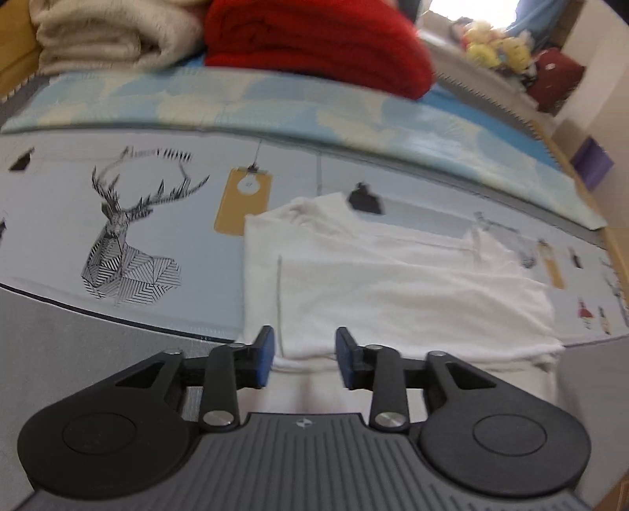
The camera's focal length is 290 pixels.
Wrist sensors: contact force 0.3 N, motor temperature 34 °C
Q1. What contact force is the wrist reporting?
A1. The wrist reports a contact force of 0.3 N.

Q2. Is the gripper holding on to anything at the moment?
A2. No, its jaws are open and don't appear to be gripping anything.

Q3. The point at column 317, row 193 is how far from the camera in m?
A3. 0.401 metres

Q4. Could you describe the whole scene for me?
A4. A black gripper with blue-tipped fingers faces a white garment lying on a pale mat printed with a deer and hanging tags. Behind it are a blue and cream patterned strip and bulky folded fabrics in red and cream. Some yellow plush-looking toys sit near a bright window at the top right.

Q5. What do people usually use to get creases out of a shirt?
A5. An iron

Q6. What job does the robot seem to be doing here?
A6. Probably folding clothing

